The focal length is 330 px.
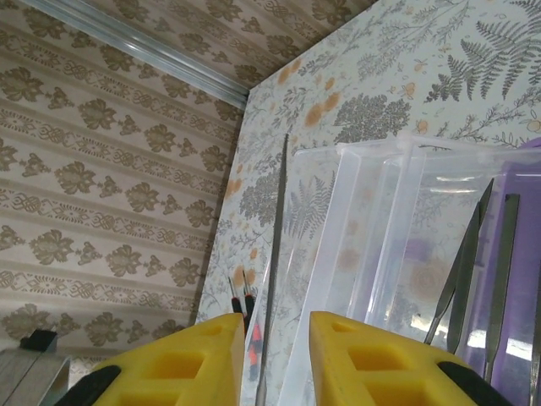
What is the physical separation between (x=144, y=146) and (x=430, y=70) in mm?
590

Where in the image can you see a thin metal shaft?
[276, 238]

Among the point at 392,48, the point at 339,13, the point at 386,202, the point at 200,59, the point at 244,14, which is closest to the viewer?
the point at 386,202

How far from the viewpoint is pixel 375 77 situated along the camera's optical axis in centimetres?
43.8

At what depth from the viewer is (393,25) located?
0.437 m

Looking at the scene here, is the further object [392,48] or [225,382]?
[392,48]

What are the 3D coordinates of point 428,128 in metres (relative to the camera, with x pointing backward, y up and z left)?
(-0.347, 0.078, -0.164)

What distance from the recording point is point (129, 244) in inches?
27.73

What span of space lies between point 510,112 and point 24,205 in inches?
29.42

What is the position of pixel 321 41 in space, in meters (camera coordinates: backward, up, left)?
(-0.583, 0.287, -0.086)

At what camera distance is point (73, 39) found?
665mm

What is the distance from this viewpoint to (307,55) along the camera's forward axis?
612 mm

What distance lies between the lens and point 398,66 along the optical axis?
1.340 ft

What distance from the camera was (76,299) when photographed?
0.644m

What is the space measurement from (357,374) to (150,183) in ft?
2.420

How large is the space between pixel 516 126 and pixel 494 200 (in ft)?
0.386

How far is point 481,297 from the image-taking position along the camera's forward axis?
191 mm

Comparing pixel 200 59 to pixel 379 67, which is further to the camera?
pixel 200 59
